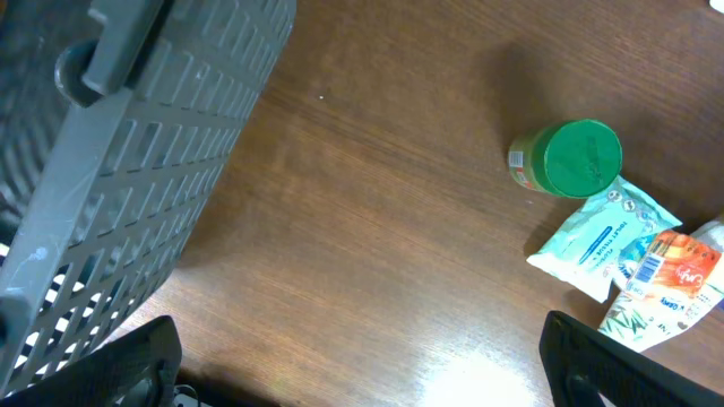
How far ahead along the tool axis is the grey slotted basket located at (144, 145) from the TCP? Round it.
Around 4 inches
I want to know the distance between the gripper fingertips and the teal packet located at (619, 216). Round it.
Around 14 inches
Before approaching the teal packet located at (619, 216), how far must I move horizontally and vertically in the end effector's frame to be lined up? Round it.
Right 10 inches, down 4 inches
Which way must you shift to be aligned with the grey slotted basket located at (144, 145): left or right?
Left
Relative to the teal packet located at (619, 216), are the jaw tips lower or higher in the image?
Lower
